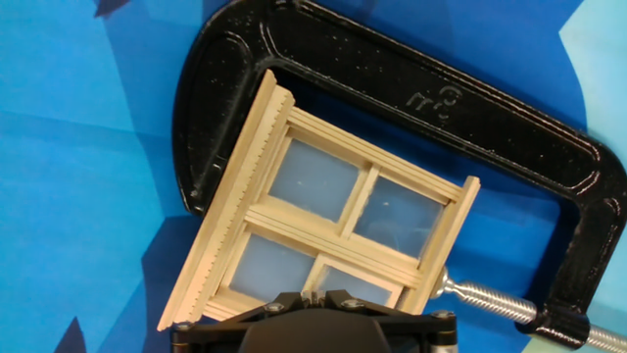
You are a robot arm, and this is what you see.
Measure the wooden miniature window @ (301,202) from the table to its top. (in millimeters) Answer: 21 millimeters
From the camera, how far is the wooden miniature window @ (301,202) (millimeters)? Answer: 280 millimeters
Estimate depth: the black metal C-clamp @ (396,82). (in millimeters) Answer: 267 millimeters
